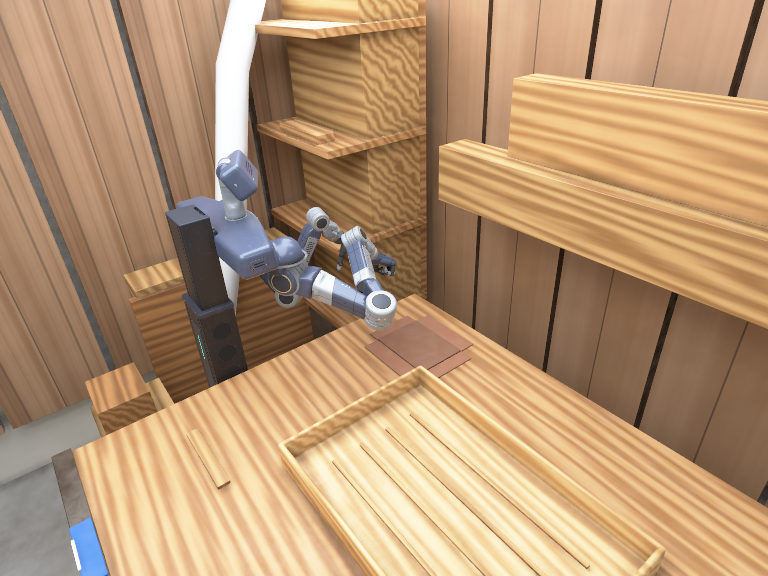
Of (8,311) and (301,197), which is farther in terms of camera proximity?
(301,197)

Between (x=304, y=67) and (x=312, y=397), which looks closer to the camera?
(x=312, y=397)

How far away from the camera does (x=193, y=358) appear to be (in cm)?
229.4

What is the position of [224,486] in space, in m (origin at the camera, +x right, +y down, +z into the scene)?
(-0.416, 0.518, 1.344)

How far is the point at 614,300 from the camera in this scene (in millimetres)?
1817

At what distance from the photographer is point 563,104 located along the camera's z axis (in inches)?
57.05

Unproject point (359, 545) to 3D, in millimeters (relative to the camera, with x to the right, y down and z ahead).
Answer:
(-52, 552, 1104)

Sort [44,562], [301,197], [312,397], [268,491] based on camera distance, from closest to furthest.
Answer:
[268,491]
[312,397]
[44,562]
[301,197]

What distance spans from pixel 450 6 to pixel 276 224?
1284mm

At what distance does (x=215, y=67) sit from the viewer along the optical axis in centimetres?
215.5

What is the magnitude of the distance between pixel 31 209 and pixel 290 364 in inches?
46.23

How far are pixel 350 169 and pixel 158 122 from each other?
80.3 cm

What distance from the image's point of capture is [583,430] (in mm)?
1452

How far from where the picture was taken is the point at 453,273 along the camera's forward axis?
249.2cm

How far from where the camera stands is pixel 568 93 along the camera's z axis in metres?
1.425

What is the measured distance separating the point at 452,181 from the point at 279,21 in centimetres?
97.9

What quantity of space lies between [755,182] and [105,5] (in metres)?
2.103

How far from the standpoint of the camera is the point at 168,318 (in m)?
2.146

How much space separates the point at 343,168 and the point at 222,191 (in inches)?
29.41

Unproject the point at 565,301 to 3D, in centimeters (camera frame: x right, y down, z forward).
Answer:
(70.3, 5.2, 199.6)

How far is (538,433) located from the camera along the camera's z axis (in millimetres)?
1450

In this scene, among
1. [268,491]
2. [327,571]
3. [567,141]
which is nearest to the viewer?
[327,571]

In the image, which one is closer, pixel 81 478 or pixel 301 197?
pixel 81 478
